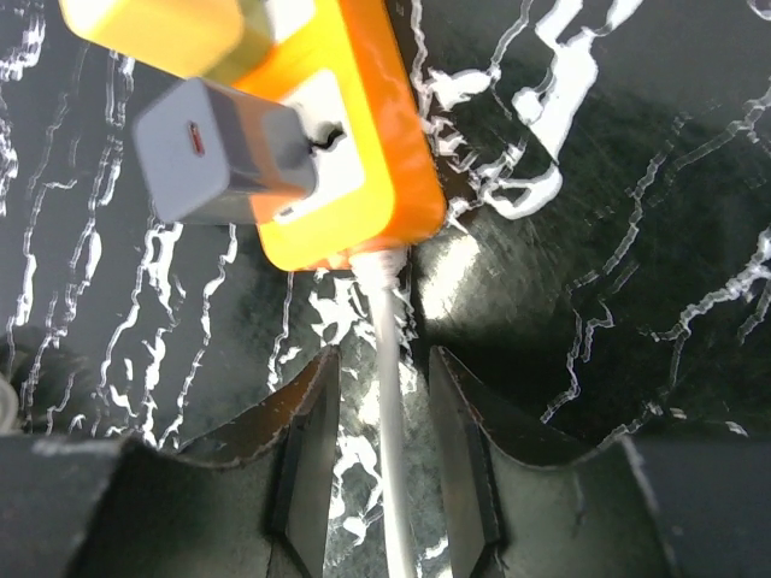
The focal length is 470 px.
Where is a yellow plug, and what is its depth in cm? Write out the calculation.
Pixel: (218, 39)
Opposite edges: (92, 40), (270, 40)
Apparent size = 270 - 92 = 178 px
Physical size ≈ 4.3 cm
Depth = focal length * physical size / apparent size = 470 * 4.3 / 178 = 11.4 cm
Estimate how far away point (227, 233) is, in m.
0.197
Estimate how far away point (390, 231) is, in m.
0.127
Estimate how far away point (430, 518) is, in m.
0.161
